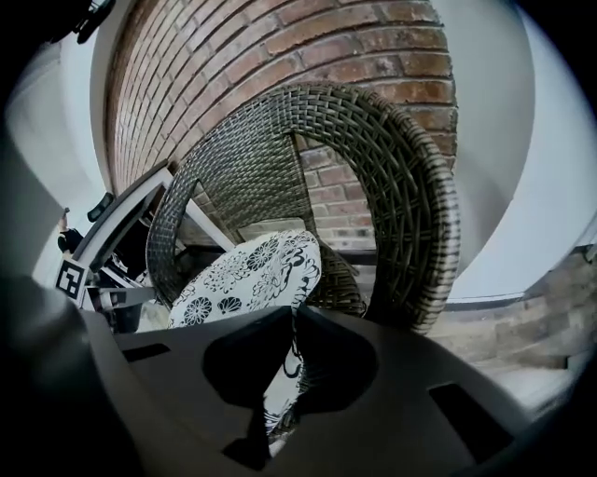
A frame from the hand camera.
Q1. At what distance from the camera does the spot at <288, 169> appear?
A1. Roughly 9.9 in

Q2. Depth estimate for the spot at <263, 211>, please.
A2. Roughly 13.5 in

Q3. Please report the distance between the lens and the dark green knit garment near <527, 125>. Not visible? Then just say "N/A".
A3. N/A

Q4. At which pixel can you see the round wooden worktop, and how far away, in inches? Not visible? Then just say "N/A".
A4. N/A

